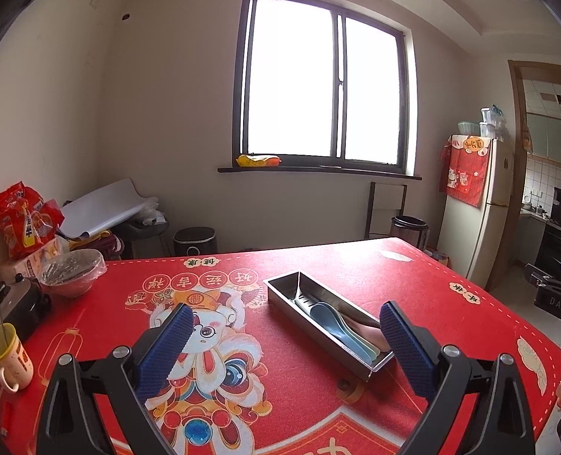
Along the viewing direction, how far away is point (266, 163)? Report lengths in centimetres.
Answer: ~132 cm.
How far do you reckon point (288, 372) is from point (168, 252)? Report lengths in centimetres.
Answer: ~119 cm.
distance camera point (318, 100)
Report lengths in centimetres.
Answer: ~142 cm.
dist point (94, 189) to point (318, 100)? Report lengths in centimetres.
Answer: ~154 cm.
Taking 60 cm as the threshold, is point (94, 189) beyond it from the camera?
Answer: Yes.
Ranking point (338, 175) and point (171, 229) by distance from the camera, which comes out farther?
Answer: Point (338, 175).
